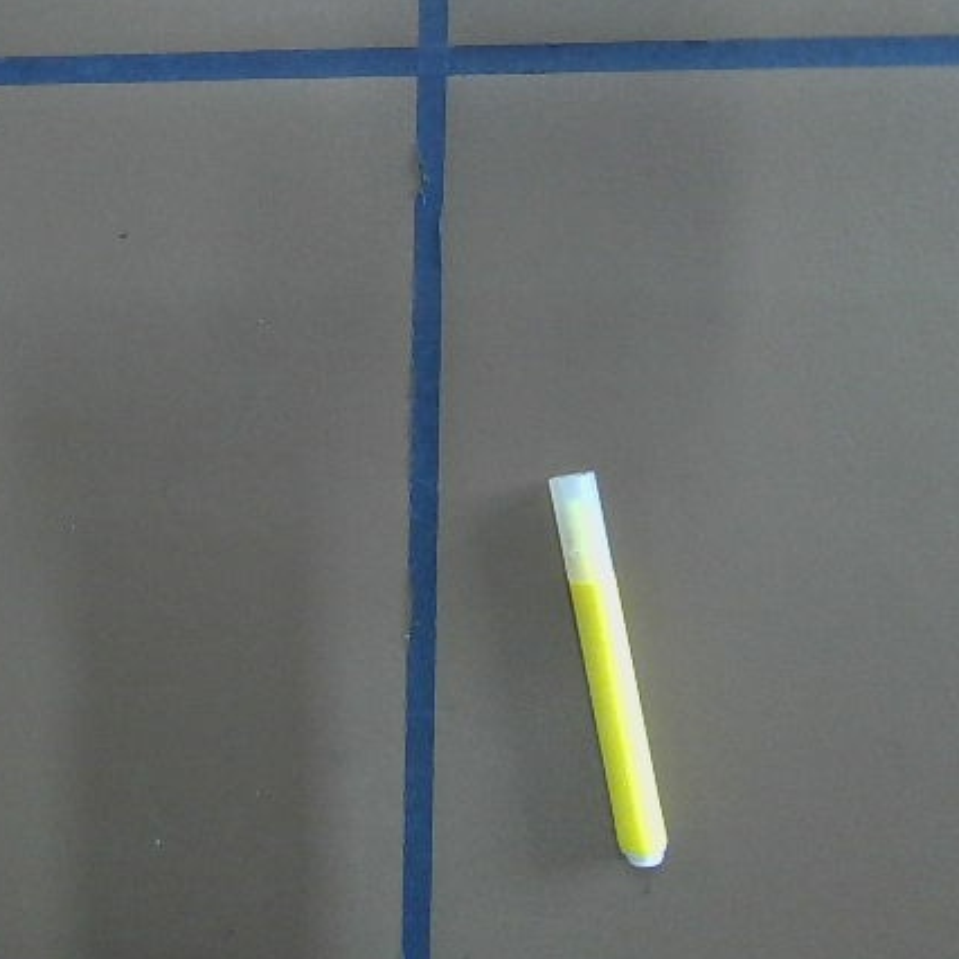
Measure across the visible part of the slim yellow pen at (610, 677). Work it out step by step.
True span ≈ 13.0 cm
Edges: (571, 476), (647, 865)
Span in the image = sqrt((647 - 571)^2 + (865 - 476)^2) = 396 px
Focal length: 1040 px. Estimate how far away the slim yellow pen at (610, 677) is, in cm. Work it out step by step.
Depth = focal length * true span / span in the image = 1040 * 13.0 / 396 = 34.1 cm
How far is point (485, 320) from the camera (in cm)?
36.0
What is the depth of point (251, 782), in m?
0.37
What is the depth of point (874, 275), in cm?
34.6
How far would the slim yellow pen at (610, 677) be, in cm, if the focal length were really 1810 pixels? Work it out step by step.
Depth = focal length * true span / span in the image = 1810 * 13.0 / 396 = 59.4 cm
